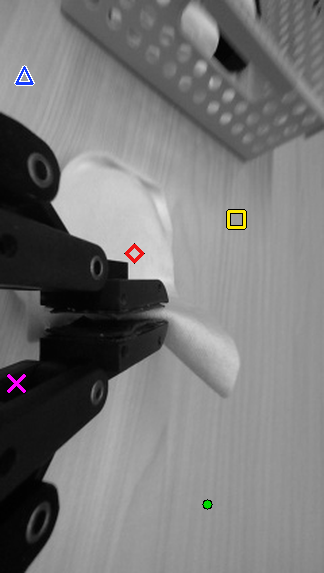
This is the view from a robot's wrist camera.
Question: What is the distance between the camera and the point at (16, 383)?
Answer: ~66 millimeters.

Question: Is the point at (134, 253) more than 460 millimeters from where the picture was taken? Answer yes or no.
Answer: No.

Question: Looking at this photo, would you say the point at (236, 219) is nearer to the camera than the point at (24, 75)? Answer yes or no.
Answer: No.

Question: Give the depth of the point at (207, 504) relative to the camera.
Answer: ~198 millimeters.

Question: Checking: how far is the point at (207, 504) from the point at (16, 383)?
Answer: ~194 millimeters.

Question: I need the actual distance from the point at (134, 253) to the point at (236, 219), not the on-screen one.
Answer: ~124 millimeters.

